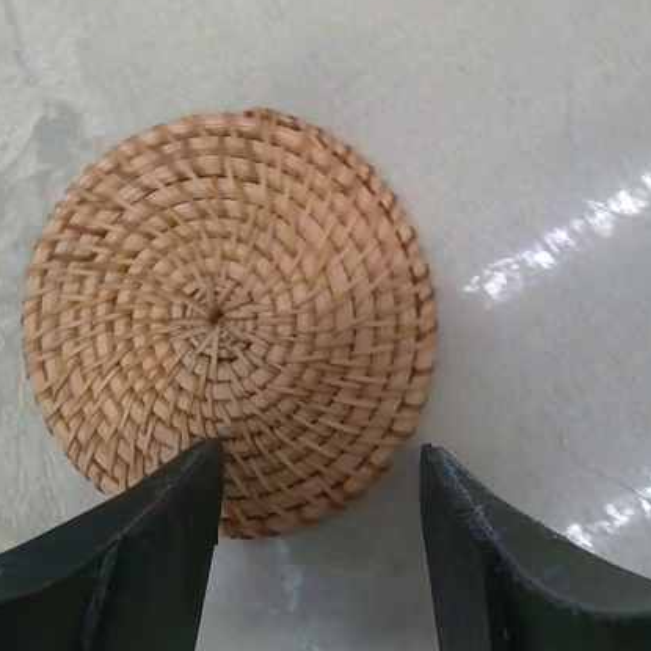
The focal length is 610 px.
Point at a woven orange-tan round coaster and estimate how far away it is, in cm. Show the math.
Position in the image: (229, 289)
Endpoints: (35, 248), (429, 384)
Apparent size = √((429 − 35)² + (384 − 248)²) = 417 px
Physical size ≈ 10.7 cm
Distance = focal length × physical size ÷ apparent size = 610 × 10.7 ÷ 417 = 15.7 cm
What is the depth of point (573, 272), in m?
0.147
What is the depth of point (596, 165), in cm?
14.5
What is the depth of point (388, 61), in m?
0.150
